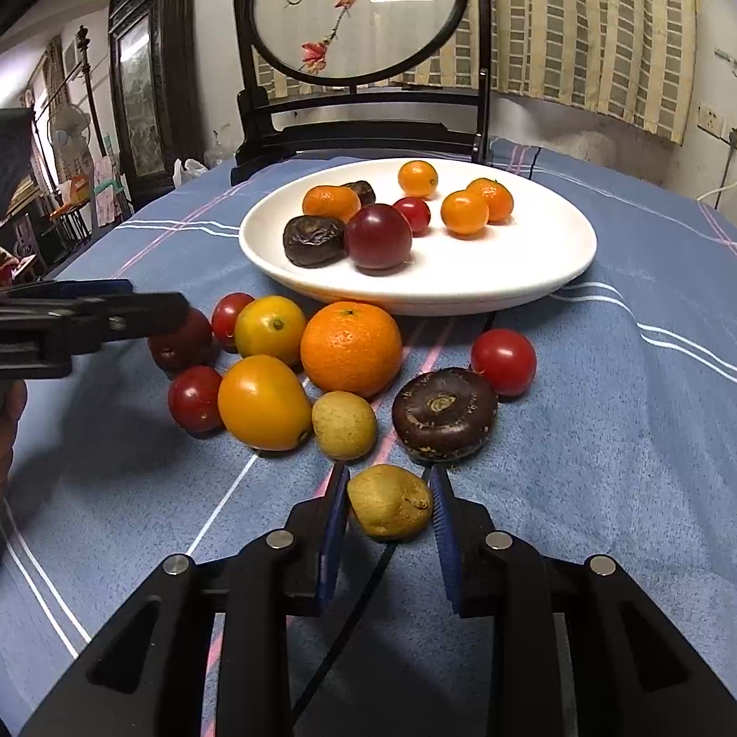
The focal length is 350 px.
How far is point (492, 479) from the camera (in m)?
0.131
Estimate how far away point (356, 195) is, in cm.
23.3
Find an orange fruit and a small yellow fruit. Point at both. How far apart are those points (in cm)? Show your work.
Orange fruit: pixel (352, 341), depth ≈ 14.0 cm
Small yellow fruit: pixel (389, 500), depth ≈ 10.4 cm
Difference in the image plane ≈ 5.5 cm
Depth difference = 14.0 - 10.4 = 3.6 cm
Total distance = √(difference in the image plane² + depth difference²) = √(5.5² + 3.6²) = 6.6 cm
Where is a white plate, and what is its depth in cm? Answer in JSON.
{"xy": [522, 259], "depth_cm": 22.0}
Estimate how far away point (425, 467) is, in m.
0.138
